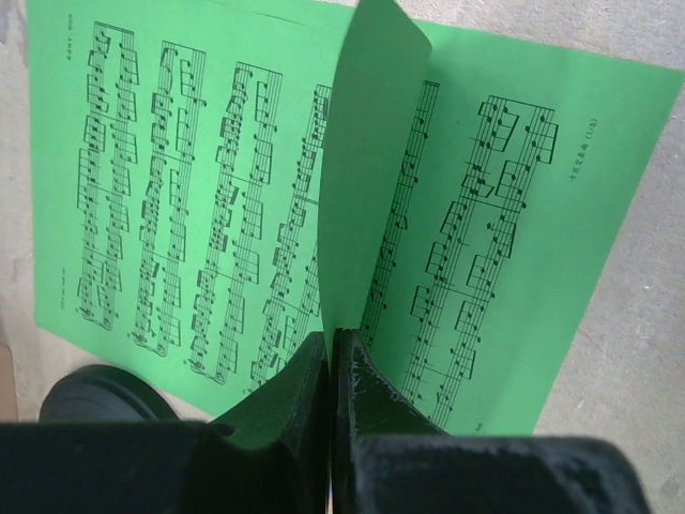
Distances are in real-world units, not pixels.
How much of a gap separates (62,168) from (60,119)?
0.026m

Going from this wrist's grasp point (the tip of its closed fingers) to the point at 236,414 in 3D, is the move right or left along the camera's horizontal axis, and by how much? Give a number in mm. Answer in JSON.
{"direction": "left", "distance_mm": 17}

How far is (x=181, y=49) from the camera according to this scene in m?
0.214

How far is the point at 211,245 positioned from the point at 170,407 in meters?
0.109

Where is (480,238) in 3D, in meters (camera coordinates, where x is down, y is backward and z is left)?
(-0.008, -0.186, -0.056)

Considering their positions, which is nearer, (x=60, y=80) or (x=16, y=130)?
(x=60, y=80)

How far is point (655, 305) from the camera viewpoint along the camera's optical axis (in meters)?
0.169

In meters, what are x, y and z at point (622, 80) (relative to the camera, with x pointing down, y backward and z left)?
(-0.061, -0.155, -0.097)

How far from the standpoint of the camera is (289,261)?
0.727 feet

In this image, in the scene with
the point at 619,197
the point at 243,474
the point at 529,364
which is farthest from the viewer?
the point at 529,364

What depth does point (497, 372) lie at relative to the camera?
0.198m

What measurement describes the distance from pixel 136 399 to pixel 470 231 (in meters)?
0.212

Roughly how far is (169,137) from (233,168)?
3.8 centimetres

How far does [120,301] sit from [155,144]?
0.096 meters

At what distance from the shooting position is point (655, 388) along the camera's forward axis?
176 mm

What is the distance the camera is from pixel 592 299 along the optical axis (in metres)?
0.176

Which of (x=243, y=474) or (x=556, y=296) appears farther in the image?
(x=556, y=296)

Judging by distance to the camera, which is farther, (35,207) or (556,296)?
(35,207)

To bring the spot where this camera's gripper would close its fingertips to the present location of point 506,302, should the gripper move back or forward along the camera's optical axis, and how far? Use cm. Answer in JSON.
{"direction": "forward", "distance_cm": 4.1}

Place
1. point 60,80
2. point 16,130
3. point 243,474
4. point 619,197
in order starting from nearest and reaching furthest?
point 243,474
point 619,197
point 60,80
point 16,130

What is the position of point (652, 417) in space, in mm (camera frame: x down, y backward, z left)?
(65, -179, -126)

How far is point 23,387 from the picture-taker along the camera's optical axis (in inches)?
12.78

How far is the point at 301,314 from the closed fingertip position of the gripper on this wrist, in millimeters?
80

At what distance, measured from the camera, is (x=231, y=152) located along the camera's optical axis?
21.8 centimetres

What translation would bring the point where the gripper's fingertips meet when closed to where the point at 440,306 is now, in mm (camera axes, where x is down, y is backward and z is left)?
(-5, -52, -45)

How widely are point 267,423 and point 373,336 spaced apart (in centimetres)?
14.1

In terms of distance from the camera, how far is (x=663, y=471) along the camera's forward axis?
0.183m
